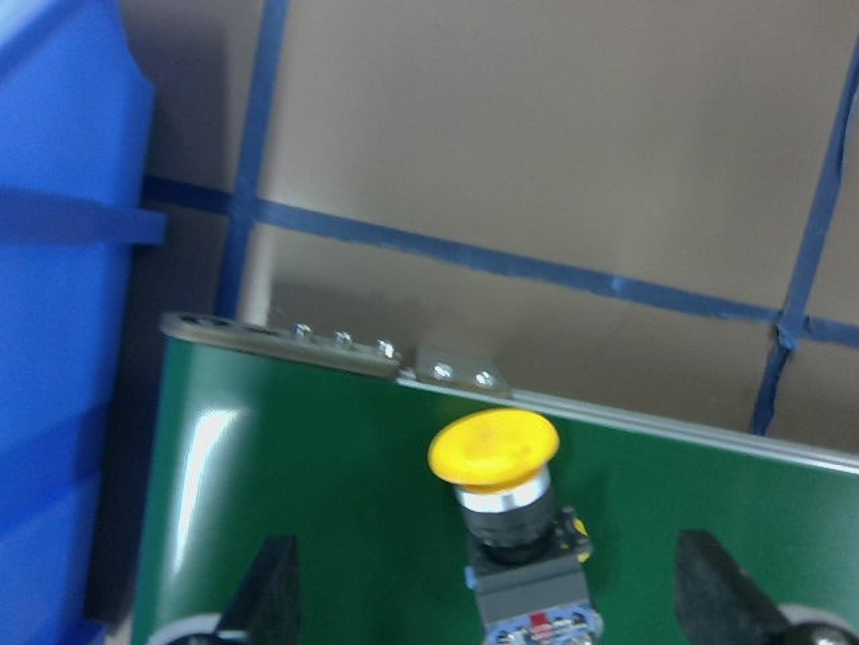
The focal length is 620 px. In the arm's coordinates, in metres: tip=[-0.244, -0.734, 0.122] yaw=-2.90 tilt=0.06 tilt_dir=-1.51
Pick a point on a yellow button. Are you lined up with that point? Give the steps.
Yellow button: pixel (493, 449)
Spot straight below the gripper: (471, 495)
Offset right in the picture ≈ 0.007 m
Offset up in the picture ≈ 0.015 m
Picture right, in the arm's axes = (cos(yaw), sin(yaw)) = (cos(-2.90), sin(-2.90)) = (-0.971, -0.239)
Picture up, in the arm's axes = (-sin(yaw), cos(yaw)) = (0.239, -0.971)
Move = offset right × picture right + offset up × picture up = 0.007 × (-0.971, -0.239) + 0.015 × (0.239, -0.971) = (-0.003, -0.016) m
Goal = tip + move = (-0.244, -0.734) + (-0.003, -0.016) = (-0.247, -0.750) m
Length of the move = √((-0.003)² + (-0.016)²) = 0.016 m
Lined up (within 0.02 m)? 0.016 < 0.02, so yes
